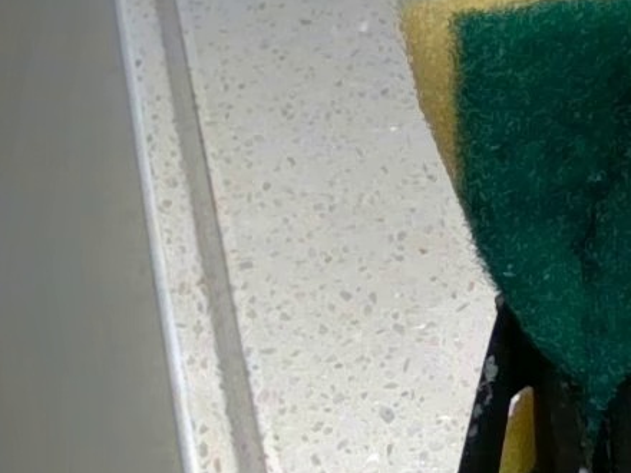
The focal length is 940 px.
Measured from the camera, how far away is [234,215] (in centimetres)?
35.0

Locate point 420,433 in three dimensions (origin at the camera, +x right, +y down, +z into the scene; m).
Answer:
(0.033, 0.062, 0.289)

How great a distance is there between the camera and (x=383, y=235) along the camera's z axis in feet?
1.088

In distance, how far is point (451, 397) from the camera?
294 mm

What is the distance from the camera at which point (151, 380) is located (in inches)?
11.23

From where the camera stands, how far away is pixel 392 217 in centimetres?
33.6

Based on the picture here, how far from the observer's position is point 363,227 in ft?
1.101

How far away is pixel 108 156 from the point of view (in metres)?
0.304

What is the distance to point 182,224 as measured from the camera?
0.305 meters

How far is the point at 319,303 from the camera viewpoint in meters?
0.323
